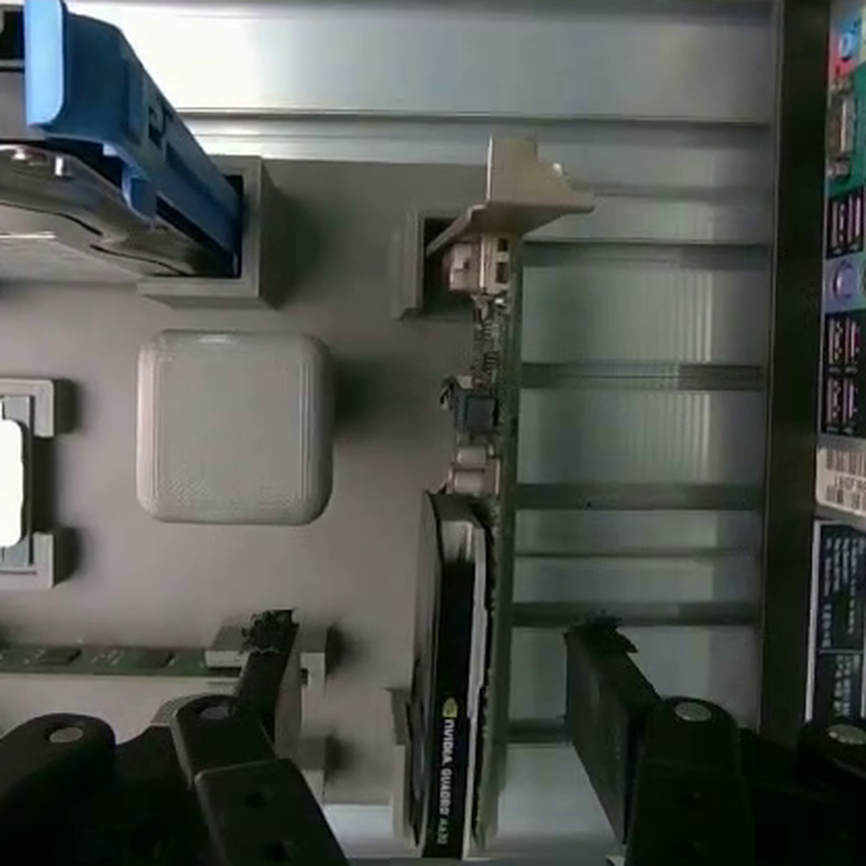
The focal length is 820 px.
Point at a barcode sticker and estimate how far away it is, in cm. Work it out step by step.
Pixel: (856, 482)
Edges: (855, 451), (855, 513)
Size in the image = 513 − 451 = 62 px
Physical size ≈ 1.8 cm
Distance = focal length × physical size / size in the image = 820 × 1.8 / 62 = 23.8 cm
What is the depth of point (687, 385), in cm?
26.5
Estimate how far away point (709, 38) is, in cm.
25.9
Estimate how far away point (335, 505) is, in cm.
26.2
